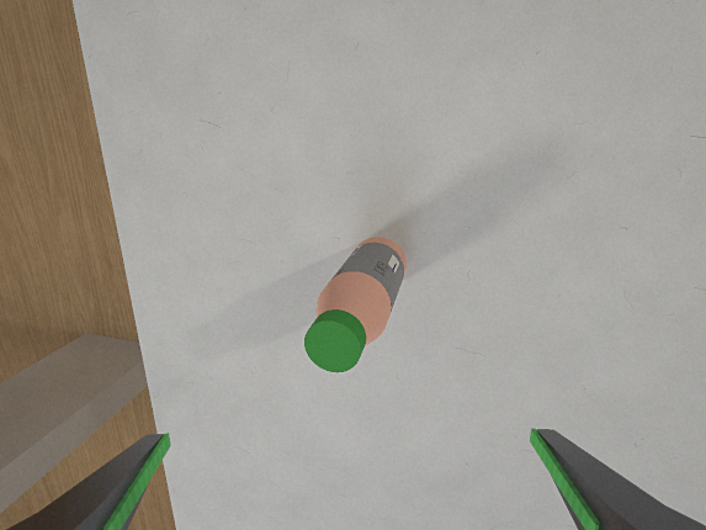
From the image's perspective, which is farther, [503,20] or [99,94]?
[99,94]

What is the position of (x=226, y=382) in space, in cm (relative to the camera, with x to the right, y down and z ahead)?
(-12.8, 11.9, 40.5)

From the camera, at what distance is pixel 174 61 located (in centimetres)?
30.6

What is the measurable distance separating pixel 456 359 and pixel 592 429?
0.12 meters

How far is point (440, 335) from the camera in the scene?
32.9cm

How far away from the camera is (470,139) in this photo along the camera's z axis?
10.82 inches

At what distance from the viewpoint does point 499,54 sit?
255 millimetres

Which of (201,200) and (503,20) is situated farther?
(201,200)

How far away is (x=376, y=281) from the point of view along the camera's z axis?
0.24 meters

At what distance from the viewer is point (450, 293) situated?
31.5cm

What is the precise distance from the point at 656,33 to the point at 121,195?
40.1 centimetres

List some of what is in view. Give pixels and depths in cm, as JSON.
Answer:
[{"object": "bottle", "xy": [355, 305], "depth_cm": 21.8}]

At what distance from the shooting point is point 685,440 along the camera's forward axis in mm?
308

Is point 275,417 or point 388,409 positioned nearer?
point 388,409

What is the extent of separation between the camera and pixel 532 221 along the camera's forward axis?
28.2 centimetres

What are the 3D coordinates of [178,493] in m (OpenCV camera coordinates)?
(-0.213, 0.279, 0.487)

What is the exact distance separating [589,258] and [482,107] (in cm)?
12.6

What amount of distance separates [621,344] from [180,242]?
1.188 ft
